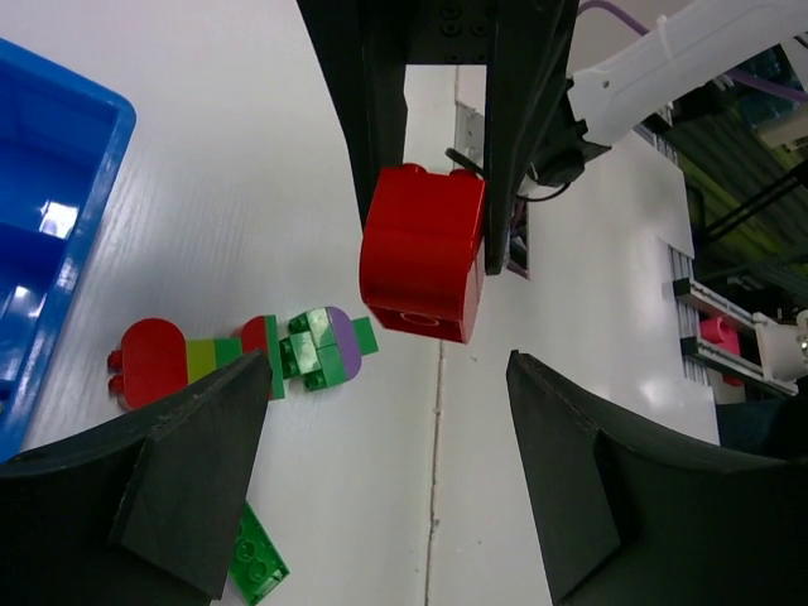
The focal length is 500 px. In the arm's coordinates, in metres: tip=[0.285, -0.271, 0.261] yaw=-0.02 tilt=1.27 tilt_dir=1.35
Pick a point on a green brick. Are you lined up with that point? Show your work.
Green brick: pixel (200, 352)
Spot straight below the gripper: (198, 432)
Error right in the picture ≈ -0.012 m
Error up in the picture ≈ 0.049 m
Picture right, in the arm's axes = (cos(yaw), sin(yaw)) = (cos(-0.02), sin(-0.02)) = (1.000, -0.020)
Picture up, in the arm's axes = (-sin(yaw), cos(yaw)) = (0.020, 1.000)
Move = error right × picture right + error up × picture up = -0.012 × (1.000, -0.020) + 0.049 × (0.020, 1.000) = (-0.011, 0.049) m
Target = tip + move = (0.285, -0.271) + (-0.011, 0.049) = (0.274, -0.222) m
Distance to move = √((-0.011)² + 0.049²) = 0.050 m
Lined up (within 0.02 m)? 0.050 ≥ 0.02, so no
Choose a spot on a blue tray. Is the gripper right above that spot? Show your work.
Blue tray: pixel (66, 126)
Spot straight below the gripper: (198, 432)
Error right in the picture ≈ -0.114 m
Error up in the picture ≈ 0.175 m
Picture right, in the arm's axes = (cos(yaw), sin(yaw)) = (cos(-0.02), sin(-0.02)) = (1.000, -0.020)
Picture up, in the arm's axes = (-sin(yaw), cos(yaw)) = (0.020, 1.000)
Move = error right × picture right + error up × picture up = -0.114 × (1.000, -0.020) + 0.175 × (0.020, 1.000) = (-0.111, 0.177) m
Target = tip + move = (0.285, -0.271) + (-0.111, 0.177) = (0.174, -0.094) m
Distance to move = √((-0.111)² + 0.177²) = 0.209 m
Lined up (within 0.02 m)? 0.209 ≥ 0.02, so no
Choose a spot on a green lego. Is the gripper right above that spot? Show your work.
Green lego: pixel (259, 568)
Spot straight below the gripper: (198, 432)
Error right in the picture ≈ 0.044 m
Error up in the picture ≈ -0.089 m
Picture right, in the arm's axes = (cos(yaw), sin(yaw)) = (cos(-0.02), sin(-0.02)) = (1.000, -0.020)
Picture up, in the arm's axes = (-sin(yaw), cos(yaw)) = (0.020, 1.000)
Move = error right × picture right + error up × picture up = 0.044 × (1.000, -0.020) + (-0.089) × (0.020, 1.000) = (0.042, -0.090) m
Target = tip + move = (0.285, -0.271) + (0.042, -0.090) = (0.327, -0.361) m
Distance to move = √(0.042² + (-0.090)²) = 0.099 m
Lined up (within 0.02 m)? 0.099 ≥ 0.02, so no
